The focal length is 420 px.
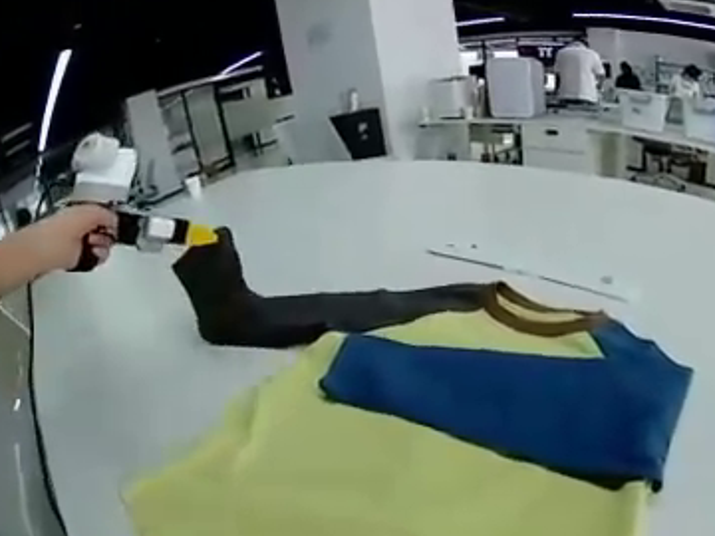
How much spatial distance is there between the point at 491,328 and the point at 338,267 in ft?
0.93

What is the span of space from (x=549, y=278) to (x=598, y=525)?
33.8 cm

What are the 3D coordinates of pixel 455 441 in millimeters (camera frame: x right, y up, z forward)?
(71, -125, 279)

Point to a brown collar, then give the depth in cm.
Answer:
(543, 316), 39.7 cm

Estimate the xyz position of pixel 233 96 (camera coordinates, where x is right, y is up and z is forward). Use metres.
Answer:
(-1.941, 2.756, 5.990)

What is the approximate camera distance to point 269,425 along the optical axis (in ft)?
1.10

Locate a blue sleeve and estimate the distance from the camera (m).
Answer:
(513, 396), 0.304 m

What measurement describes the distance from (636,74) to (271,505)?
22.824ft

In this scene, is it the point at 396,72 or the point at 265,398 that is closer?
the point at 265,398

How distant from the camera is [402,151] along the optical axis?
2948 mm

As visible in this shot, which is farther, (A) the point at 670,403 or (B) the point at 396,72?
(B) the point at 396,72

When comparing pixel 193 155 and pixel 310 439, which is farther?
pixel 193 155

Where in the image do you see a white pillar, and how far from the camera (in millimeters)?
(374,28), 2581 millimeters

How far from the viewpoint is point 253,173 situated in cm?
185.4

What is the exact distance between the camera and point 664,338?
33.3cm

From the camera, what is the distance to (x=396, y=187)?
101.7 cm

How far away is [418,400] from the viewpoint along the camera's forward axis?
0.32 m

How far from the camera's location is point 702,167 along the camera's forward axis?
3218mm

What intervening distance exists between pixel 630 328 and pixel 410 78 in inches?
114.62

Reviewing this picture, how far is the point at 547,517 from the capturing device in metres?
0.20
